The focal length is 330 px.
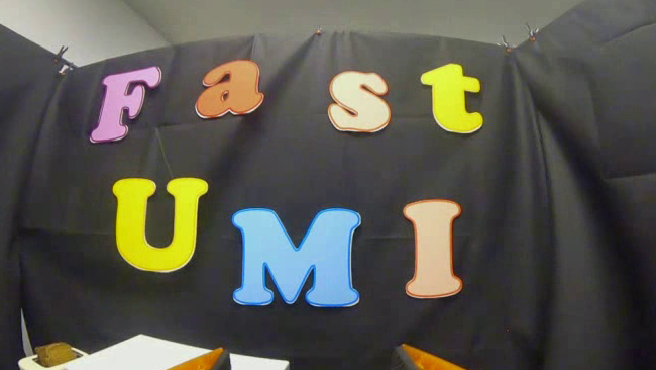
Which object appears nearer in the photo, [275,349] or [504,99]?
[275,349]

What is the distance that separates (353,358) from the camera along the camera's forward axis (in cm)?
71.1

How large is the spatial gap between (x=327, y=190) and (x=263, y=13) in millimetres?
2339

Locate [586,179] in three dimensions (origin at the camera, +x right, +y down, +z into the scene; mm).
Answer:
(652, -39, 620)

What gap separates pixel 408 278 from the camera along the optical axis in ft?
2.526

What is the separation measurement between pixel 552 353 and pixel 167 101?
4.541ft

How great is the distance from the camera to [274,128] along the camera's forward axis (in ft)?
3.004

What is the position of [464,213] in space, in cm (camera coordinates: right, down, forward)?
(37.1, 8.1, 81.6)

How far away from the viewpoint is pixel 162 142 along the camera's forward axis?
0.912m

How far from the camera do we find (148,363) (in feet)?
1.570

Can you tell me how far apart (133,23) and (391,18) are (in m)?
2.184

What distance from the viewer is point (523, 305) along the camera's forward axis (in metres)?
0.686

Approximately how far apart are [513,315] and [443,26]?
8.189 feet

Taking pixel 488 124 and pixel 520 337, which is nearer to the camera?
pixel 520 337

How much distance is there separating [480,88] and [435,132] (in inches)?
11.19

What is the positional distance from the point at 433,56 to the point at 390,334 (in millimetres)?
1003

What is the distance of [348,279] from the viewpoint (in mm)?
780

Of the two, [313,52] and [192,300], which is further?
[313,52]

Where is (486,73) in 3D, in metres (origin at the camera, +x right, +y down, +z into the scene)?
(0.556, -0.458, 0.978)

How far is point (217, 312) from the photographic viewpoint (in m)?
0.767

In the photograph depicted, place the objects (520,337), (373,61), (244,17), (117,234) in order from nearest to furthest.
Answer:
1. (520,337)
2. (117,234)
3. (373,61)
4. (244,17)

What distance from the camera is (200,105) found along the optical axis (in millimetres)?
941

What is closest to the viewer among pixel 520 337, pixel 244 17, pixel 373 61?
pixel 520 337
